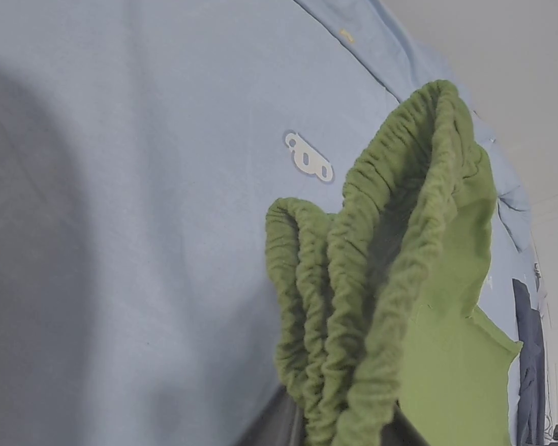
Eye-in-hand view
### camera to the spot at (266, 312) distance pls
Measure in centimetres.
13.8

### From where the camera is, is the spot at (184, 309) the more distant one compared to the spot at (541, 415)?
no

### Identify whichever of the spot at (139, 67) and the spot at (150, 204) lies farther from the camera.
spot at (139, 67)

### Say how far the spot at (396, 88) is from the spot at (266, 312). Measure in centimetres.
41.8

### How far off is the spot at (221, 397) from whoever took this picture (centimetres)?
10.8

